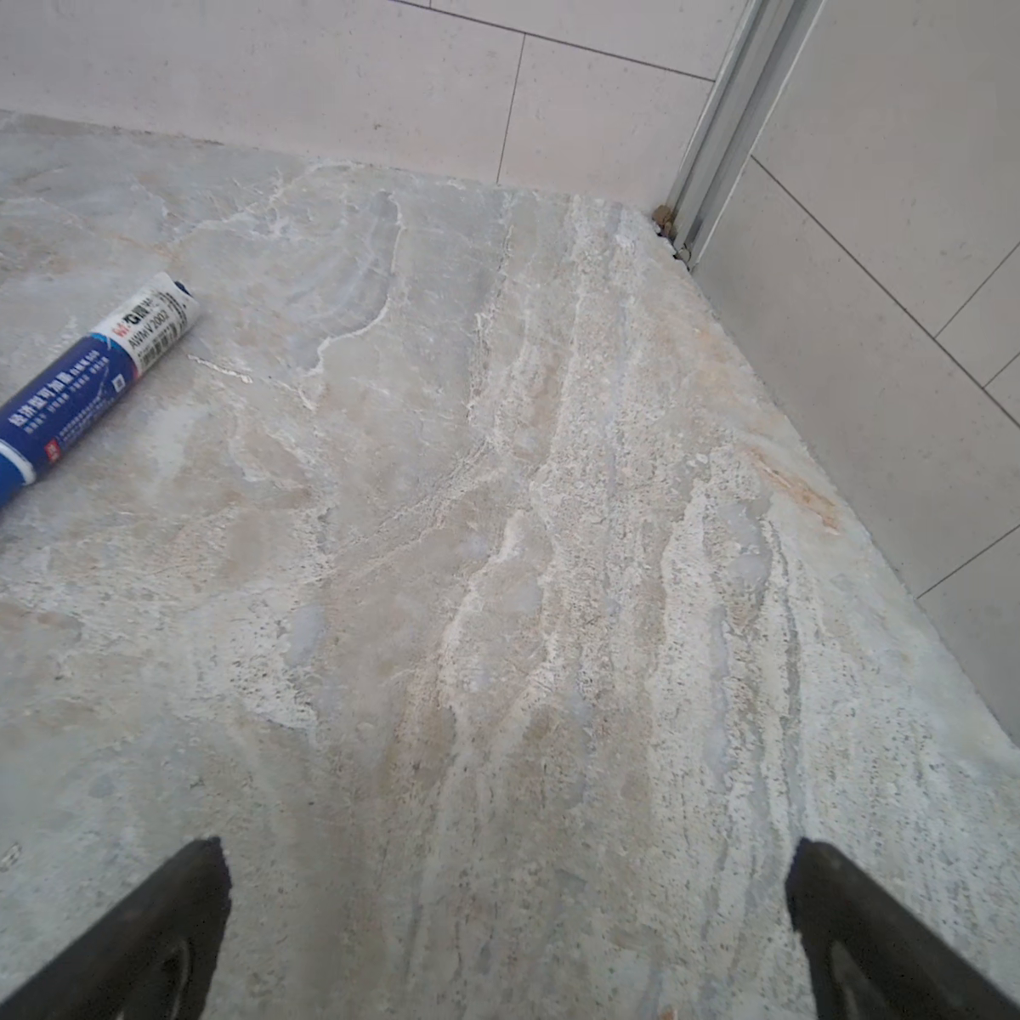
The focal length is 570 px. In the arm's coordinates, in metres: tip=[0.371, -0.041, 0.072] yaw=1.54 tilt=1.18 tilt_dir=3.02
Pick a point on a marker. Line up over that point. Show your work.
Marker: pixel (43, 423)
Going straight down, the gripper lands at: (440, 942)
Offset right in the picture ≈ -0.134 m
Offset up in the picture ≈ 0.120 m
Picture right, in the arm's axes = (cos(yaw), sin(yaw)) = (cos(1.54), sin(1.54)) = (0.031, 1.000)
Picture up, in the arm's axes = (-sin(yaw), cos(yaw)) = (-1.000, 0.031)
Move = offset right * picture right + offset up * picture up = -0.134 * (0.031, 1.000) + 0.120 * (-1.000, 0.031) = (-0.124, -0.130) m
New position = tip + move = (0.371, -0.041) + (-0.124, -0.130) = (0.247, -0.171) m
Length of the move = sqrt((-0.124)^2 + (-0.130)^2) = 0.180 m
Lined up before the move (within 0.02 m)? 0.180 >= 0.02, so no
